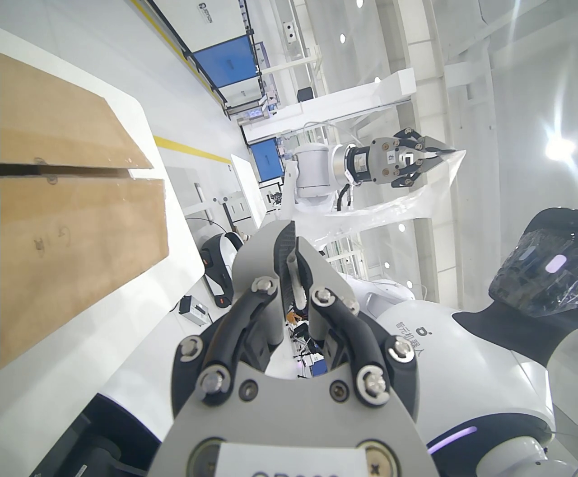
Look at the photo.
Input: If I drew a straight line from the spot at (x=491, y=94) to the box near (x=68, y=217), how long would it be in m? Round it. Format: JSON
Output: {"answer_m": 6.4}
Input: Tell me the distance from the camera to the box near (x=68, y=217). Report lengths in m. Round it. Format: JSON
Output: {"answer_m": 0.2}
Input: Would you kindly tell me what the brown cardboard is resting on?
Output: The brown cardboard is on the white table.
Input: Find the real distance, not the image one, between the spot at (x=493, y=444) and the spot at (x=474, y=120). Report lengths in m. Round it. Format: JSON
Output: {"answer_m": 6.5}
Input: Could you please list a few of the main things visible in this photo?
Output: Robot grippers, white robots, cardboard, a white table, ceiling lights
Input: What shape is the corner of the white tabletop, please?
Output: Rounded
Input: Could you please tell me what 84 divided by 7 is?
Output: 84 divided by 7 is 12.
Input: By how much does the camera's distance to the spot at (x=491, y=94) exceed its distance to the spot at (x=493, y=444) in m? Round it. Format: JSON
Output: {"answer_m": 3.8}
